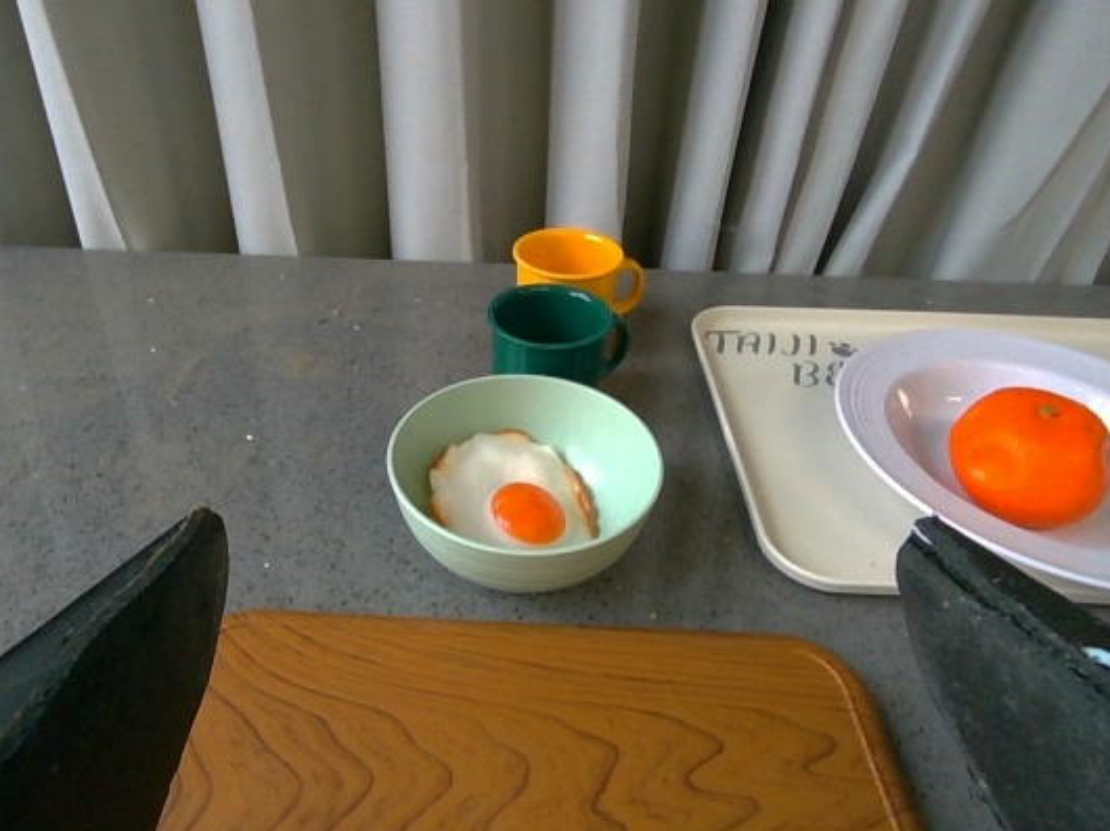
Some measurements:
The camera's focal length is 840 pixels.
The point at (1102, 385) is 1.2 in above the tabletop.
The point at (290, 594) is 0.0 in above the tabletop.
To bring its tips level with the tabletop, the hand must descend 8.9 in.
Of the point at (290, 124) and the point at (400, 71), the point at (400, 71) is higher.
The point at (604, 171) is 3.4 in above the tabletop.
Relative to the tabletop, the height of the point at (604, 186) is 2.9 in.
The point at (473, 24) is 7.5 in above the tabletop.
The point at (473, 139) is 4.2 in above the tabletop.
